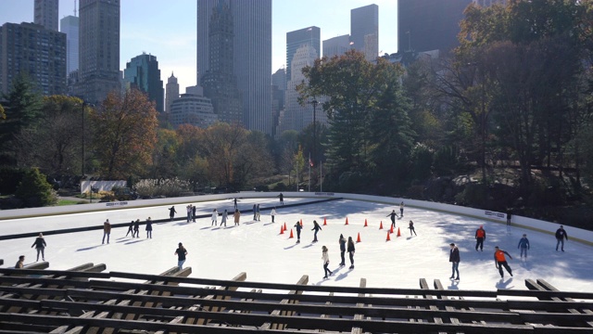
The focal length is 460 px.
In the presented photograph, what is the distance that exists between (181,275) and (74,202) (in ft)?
126

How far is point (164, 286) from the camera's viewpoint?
7754 millimetres

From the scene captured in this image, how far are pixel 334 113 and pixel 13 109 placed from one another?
46931 millimetres

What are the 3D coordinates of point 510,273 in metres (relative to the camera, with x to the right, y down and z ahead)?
(8.10, 4.03, 17.44)

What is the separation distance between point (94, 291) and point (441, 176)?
5265cm

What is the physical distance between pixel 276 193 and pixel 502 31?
1248 inches

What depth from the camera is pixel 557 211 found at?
130ft

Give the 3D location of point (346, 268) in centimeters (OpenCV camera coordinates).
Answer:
(208, 419, 1897)

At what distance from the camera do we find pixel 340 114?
70.1m

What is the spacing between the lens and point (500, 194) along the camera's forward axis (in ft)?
150

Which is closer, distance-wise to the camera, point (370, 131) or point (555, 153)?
point (555, 153)

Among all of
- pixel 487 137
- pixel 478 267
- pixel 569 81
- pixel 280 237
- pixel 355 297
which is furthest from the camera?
pixel 487 137

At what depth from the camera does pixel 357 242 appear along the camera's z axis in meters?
25.3

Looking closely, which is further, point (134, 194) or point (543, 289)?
point (134, 194)

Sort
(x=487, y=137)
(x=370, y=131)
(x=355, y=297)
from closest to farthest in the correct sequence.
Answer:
(x=355, y=297)
(x=487, y=137)
(x=370, y=131)

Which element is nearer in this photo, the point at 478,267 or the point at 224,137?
the point at 478,267

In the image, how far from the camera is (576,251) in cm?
2328

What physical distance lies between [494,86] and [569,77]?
6.69 metres

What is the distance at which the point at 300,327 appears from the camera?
707 cm

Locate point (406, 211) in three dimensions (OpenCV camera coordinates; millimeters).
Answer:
(10050, 4028, 42062)

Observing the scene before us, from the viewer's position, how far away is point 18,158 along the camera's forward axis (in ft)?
188

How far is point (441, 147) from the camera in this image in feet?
201

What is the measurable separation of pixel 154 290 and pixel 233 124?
7098 cm
